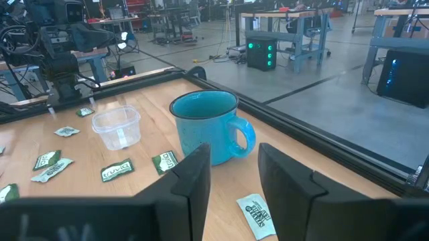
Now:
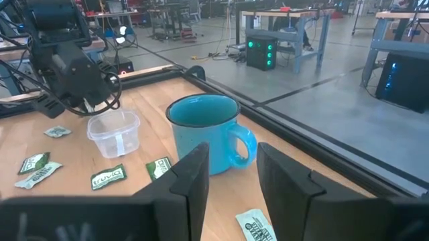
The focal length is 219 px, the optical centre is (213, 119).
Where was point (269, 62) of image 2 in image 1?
[269, 63]
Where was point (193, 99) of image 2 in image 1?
[194, 95]
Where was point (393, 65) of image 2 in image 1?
[394, 61]
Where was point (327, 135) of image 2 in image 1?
[329, 133]
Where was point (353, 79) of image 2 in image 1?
[354, 77]
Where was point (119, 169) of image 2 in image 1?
[127, 163]
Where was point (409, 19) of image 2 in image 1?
[408, 16]
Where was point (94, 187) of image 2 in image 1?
[104, 179]
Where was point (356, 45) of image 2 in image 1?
[357, 43]
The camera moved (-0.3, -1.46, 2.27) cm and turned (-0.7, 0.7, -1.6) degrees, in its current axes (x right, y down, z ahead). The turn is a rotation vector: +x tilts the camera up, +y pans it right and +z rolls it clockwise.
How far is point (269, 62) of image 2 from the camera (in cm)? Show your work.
Same point in image 1: (269, 63)
Lens distortion: small
Without the rotation = (269, 63) rotated by (0.7, -0.7, 1.6) degrees = (268, 62)
Parallax in x = 268 − 269 = -1 px, too small to triangulate
Depth by eye ≈ 345.4 cm
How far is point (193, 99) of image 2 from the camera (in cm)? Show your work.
Same point in image 1: (194, 95)
Lens distortion: small
Without the rotation = (194, 95) rotated by (0.7, -0.7, 1.6) degrees = (192, 92)
Parallax in y = 92 − 99 = -7 px, too small to triangulate
Depth by eye ≈ 37.6 cm
